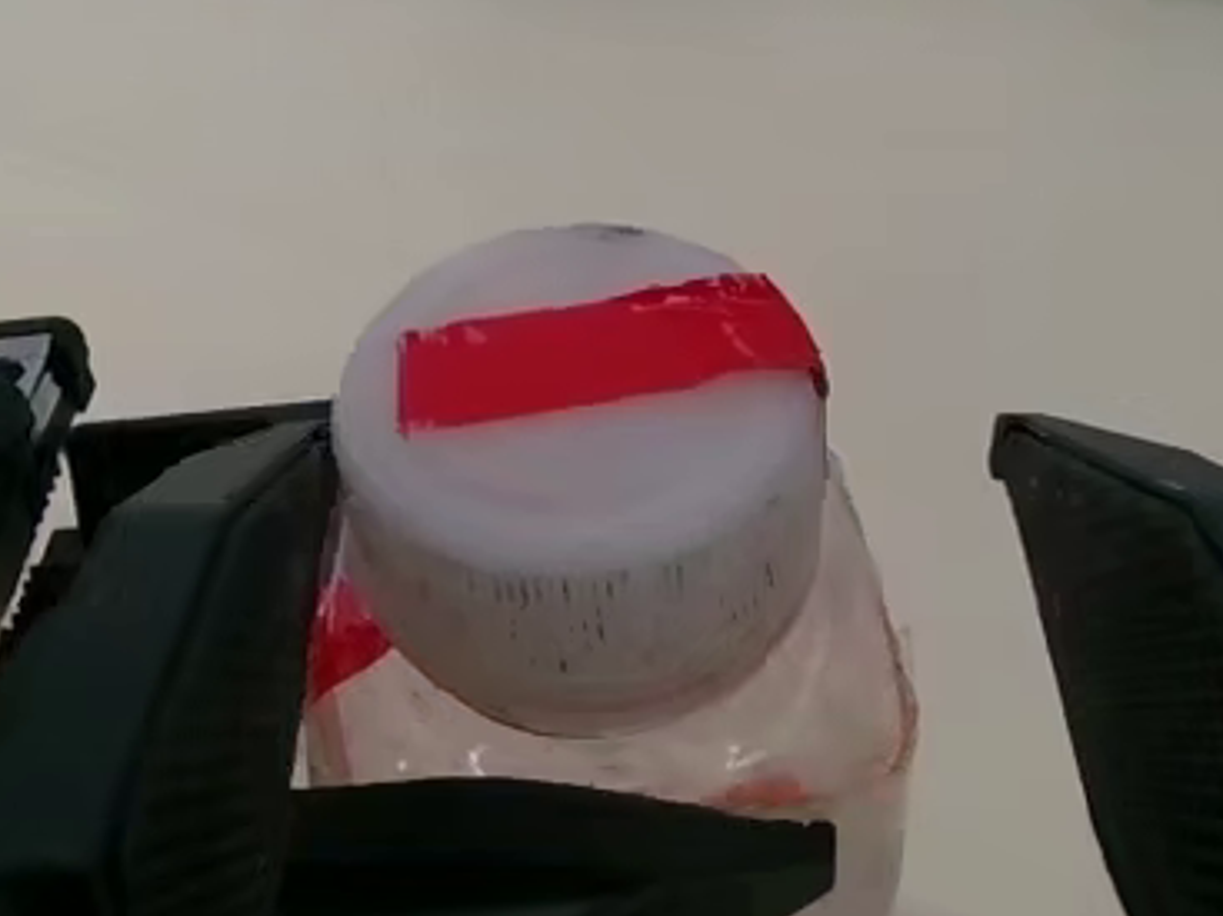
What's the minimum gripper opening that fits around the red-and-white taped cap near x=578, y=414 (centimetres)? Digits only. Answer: 3.6
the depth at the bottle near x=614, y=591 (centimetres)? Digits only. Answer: 9.2
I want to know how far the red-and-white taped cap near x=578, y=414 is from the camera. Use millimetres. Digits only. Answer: 100
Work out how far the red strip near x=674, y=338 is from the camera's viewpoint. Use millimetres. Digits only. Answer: 104
